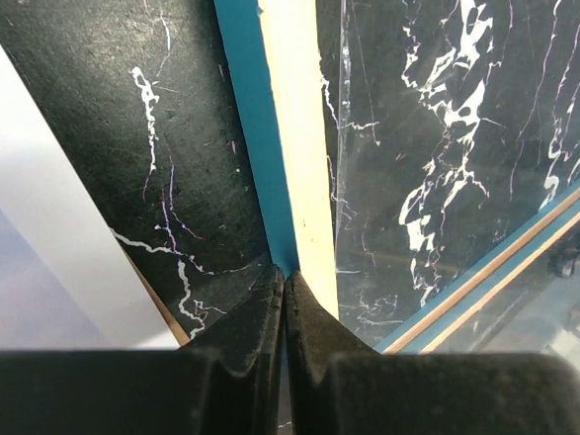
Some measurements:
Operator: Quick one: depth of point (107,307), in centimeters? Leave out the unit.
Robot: 12.0
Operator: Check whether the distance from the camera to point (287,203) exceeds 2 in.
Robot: Yes
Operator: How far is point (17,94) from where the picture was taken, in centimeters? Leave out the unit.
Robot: 7.9
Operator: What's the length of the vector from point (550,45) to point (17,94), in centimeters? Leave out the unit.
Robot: 23.2
